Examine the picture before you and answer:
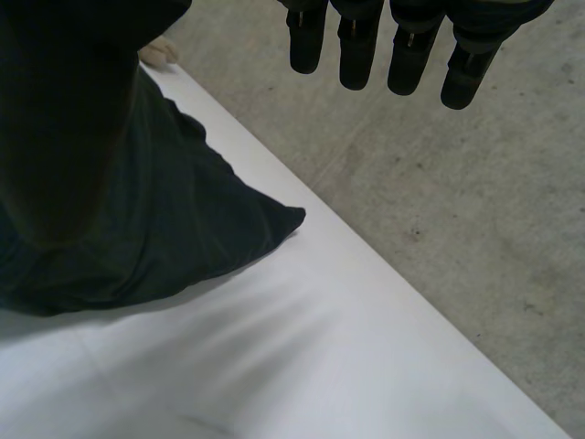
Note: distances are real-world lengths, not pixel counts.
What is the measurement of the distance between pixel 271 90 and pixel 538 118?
488 mm

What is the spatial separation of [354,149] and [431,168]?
0.146 metres

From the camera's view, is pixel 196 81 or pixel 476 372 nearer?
pixel 476 372

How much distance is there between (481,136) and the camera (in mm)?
579

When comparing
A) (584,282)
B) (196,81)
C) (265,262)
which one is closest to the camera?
(265,262)

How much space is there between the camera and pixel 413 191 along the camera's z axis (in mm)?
638

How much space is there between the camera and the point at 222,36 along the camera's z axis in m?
0.823

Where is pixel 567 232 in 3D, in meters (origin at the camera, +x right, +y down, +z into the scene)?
(0.416, 0.024, 0.534)

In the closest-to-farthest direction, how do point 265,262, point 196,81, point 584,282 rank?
point 265,262 → point 584,282 → point 196,81

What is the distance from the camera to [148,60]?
0.723 metres

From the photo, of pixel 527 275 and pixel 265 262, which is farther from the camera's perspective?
pixel 527 275

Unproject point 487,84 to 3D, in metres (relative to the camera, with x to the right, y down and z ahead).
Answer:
(0.317, -0.211, 0.570)

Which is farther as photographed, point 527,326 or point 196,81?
point 196,81

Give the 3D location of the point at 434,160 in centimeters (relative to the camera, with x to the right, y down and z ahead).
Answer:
(25.0, -9.6, 61.7)

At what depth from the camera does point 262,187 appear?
0.599m

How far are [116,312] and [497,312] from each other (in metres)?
0.580

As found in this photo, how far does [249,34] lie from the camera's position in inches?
30.99

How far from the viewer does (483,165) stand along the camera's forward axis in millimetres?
581

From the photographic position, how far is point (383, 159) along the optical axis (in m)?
0.660

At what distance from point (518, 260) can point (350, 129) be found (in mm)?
362

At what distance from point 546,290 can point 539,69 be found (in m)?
0.336

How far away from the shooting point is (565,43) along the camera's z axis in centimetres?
51.6

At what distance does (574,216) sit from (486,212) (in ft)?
0.378
